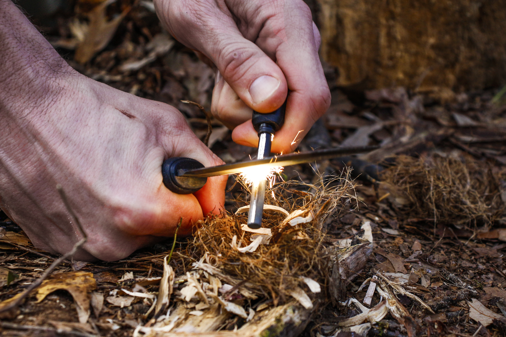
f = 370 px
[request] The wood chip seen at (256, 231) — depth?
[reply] 0.194 m.
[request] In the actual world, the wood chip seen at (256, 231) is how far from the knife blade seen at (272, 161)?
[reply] 0.041 m.
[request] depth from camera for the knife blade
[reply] 0.175 m.
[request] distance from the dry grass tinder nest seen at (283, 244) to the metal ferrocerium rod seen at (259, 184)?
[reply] 0.035 m.
